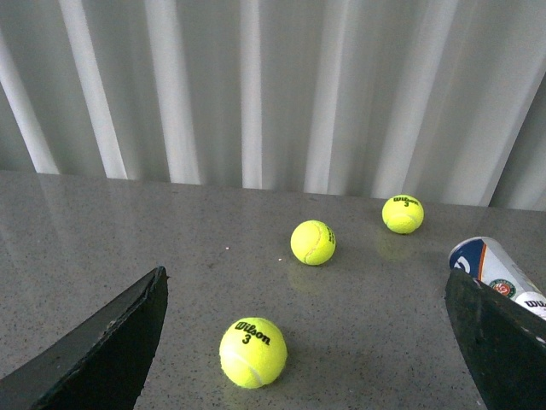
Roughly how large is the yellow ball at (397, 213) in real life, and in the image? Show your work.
Real span ≈ 6.8 cm
Edge pixels: (382, 213), (423, 213)
Apparent span = 423 − 382 = 41 px
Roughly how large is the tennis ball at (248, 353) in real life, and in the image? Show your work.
Real span ≈ 6.8 cm
Edge pixels: (219, 353), (287, 353)
Apparent span = 287 − 219 = 68 px
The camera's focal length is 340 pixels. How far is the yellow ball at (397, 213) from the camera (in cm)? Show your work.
Distance = focal length × real span ÷ apparent span = 340 × 6.8 ÷ 41 = 56.4 cm
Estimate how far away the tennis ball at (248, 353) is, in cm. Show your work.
Distance = focal length × real span ÷ apparent span = 340 × 6.8 ÷ 68 = 34.0 cm
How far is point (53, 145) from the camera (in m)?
0.712
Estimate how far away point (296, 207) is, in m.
0.670
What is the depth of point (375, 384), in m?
0.358
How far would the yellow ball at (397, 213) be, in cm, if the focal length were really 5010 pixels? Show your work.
Distance = focal length × real span ÷ apparent span = 5010 × 6.8 ÷ 41 = 830.9 cm
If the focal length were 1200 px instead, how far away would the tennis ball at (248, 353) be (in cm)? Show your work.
Distance = focal length × real span ÷ apparent span = 1200 × 6.8 ÷ 68 = 120.0 cm
